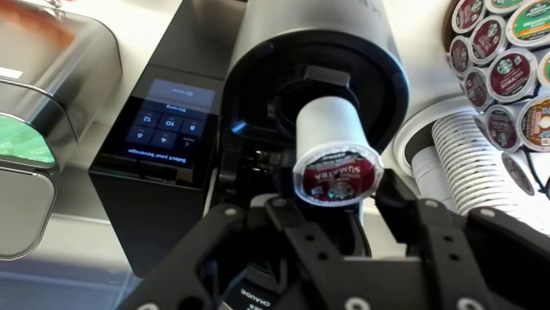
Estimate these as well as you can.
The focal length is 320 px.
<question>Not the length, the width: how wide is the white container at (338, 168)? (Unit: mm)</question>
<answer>approximately 39 millimeters</answer>
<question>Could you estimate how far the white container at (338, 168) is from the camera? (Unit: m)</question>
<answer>approximately 0.156 meters</answer>
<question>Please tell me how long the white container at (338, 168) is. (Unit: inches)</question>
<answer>approximately 2.5 inches</answer>
